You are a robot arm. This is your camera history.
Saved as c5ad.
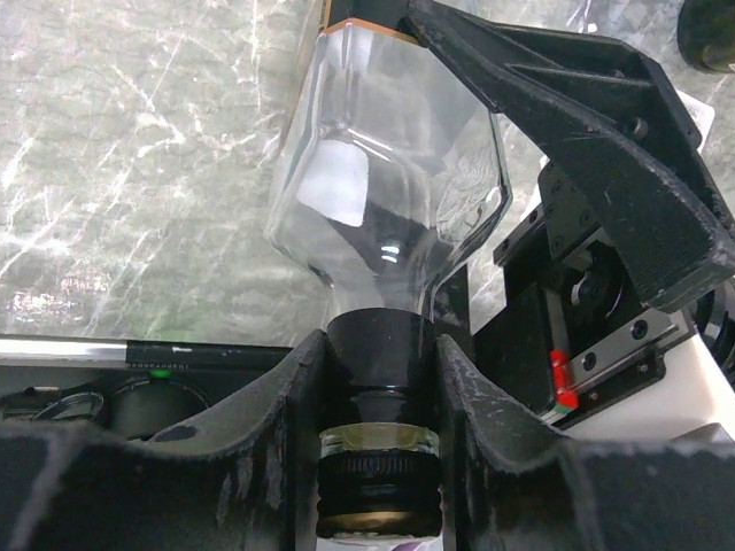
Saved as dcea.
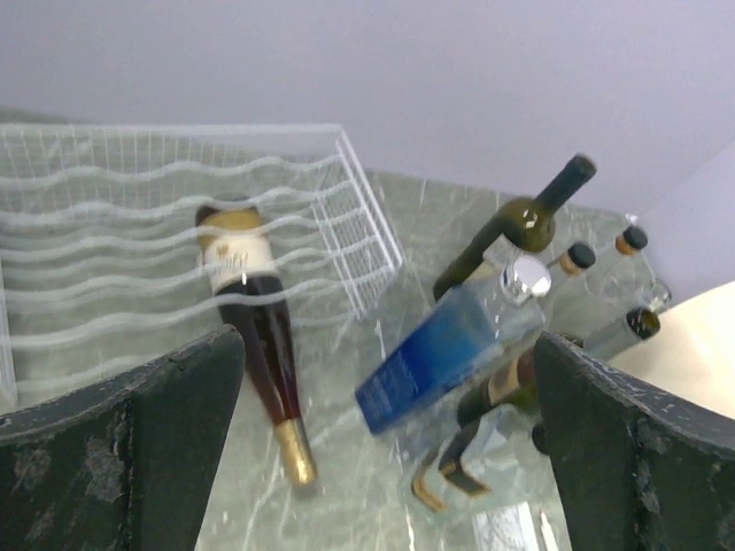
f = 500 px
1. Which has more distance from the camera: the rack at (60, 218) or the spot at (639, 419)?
The rack at (60, 218).
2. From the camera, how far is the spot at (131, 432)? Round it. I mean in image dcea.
9 centimeters.
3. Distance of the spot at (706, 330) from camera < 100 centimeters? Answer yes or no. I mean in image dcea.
Yes.
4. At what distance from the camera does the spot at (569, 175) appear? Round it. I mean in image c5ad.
13 centimeters.
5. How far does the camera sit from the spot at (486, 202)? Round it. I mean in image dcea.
86 centimeters.
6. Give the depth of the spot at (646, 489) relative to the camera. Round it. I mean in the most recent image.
7 centimeters.
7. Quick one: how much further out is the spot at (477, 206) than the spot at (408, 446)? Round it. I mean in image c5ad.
3 centimeters.
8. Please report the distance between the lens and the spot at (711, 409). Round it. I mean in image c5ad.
13 centimeters.
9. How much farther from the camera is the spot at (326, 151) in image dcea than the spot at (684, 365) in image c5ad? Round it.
64 centimeters.
